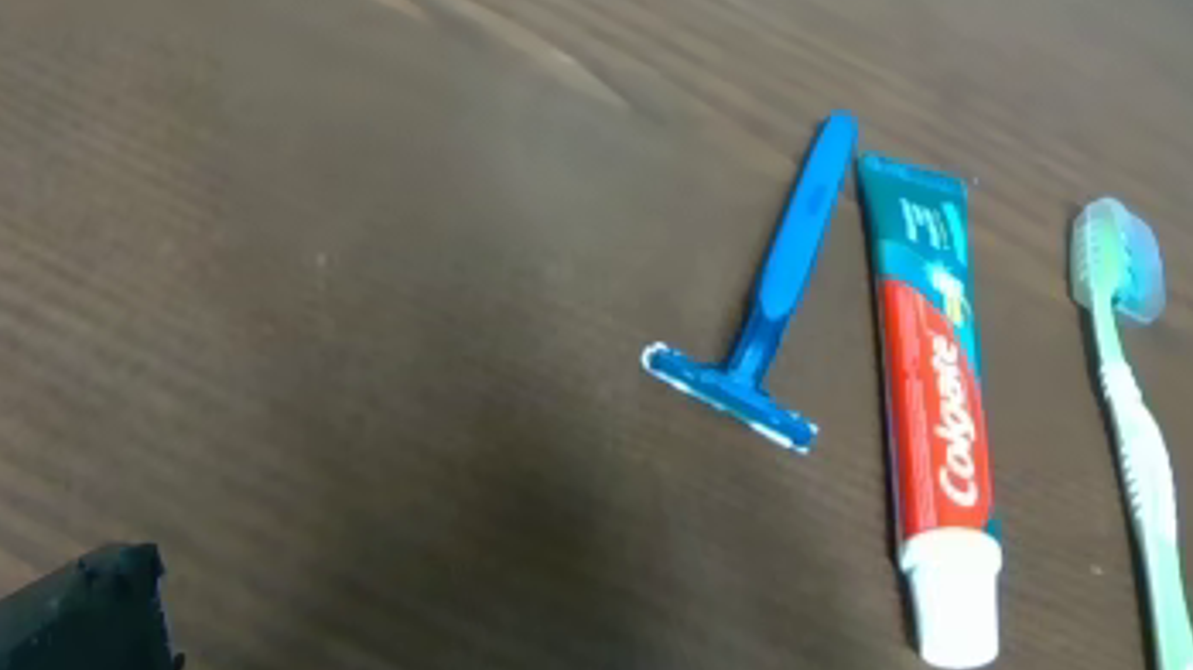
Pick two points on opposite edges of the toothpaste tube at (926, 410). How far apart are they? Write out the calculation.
Physical size ≈ 2.1 cm
Edge pixels: (890, 414), (979, 405)
Size in the image = √((979 - 890)² + (414 - 405)²) = 89 px
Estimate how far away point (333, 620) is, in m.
0.206
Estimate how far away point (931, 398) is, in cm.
26.8
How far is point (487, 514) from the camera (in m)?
0.228
